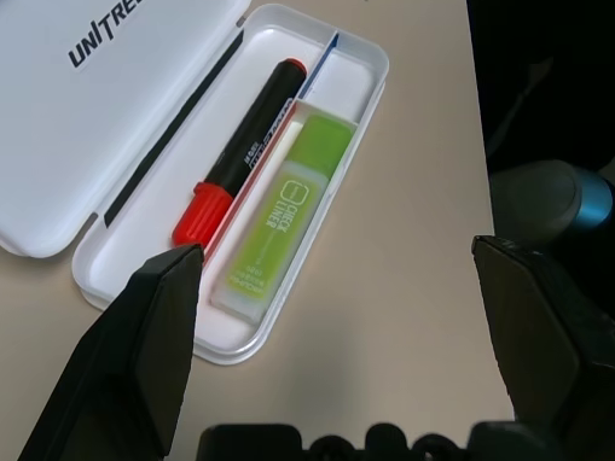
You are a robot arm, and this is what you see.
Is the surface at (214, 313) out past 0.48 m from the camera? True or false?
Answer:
false
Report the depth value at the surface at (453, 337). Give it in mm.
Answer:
~219 mm
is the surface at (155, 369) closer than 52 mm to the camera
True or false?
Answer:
false
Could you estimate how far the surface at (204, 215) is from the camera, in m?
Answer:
~0.214 m
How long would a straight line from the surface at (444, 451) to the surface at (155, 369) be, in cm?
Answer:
~5.2 cm
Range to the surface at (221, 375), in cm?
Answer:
~19.3 cm
